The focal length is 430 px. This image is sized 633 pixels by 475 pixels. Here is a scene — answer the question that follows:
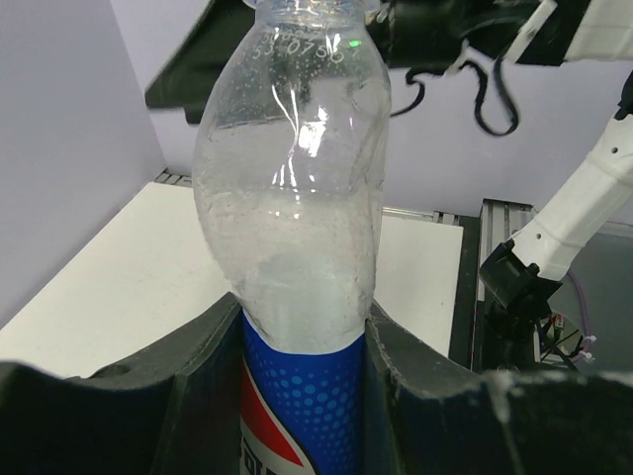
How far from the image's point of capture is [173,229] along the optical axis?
0.858 meters

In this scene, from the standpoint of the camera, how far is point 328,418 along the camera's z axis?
9.3cm

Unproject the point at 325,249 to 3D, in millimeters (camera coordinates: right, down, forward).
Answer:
(2, 3, 87)

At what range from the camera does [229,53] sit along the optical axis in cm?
25.2

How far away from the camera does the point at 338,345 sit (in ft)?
0.296

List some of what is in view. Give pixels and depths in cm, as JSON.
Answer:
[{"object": "label", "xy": [302, 397], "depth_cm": 9.1}]

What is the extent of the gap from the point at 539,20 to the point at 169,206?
79.0 centimetres

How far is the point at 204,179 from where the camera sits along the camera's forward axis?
0.310 ft

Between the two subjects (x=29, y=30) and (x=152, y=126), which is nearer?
(x=29, y=30)

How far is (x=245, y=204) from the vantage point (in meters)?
0.088

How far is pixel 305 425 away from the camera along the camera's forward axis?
0.092 meters

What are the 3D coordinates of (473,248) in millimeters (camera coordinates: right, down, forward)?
(279, 20, 759)

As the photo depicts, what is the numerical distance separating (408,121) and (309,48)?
0.730 metres

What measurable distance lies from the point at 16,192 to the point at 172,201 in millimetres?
298

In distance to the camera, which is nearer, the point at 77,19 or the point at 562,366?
the point at 562,366

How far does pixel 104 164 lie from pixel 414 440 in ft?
3.065

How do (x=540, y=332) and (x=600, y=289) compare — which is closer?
(x=540, y=332)

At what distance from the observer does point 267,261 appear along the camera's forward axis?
8.7 centimetres
